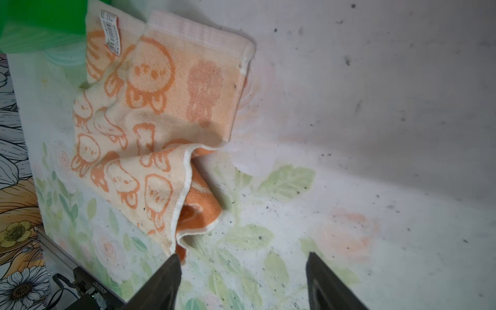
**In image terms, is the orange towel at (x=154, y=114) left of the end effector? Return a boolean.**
True

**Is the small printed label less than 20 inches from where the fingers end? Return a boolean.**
True

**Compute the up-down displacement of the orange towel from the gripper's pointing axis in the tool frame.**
Up by 2 inches.

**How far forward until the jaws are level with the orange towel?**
5 inches.

